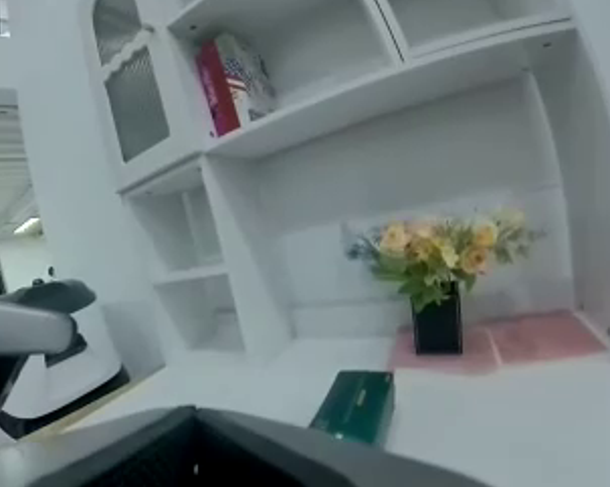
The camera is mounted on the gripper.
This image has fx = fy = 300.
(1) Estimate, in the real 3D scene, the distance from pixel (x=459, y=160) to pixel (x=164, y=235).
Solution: 765 mm.
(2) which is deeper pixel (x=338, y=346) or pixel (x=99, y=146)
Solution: Pixel (x=99, y=146).
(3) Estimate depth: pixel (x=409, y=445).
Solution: 381 mm.
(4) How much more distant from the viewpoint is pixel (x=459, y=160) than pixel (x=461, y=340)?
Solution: 117 mm.
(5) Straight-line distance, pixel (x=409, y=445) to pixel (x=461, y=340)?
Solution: 251 mm.
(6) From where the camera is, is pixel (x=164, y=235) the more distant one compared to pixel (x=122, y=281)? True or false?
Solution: False.
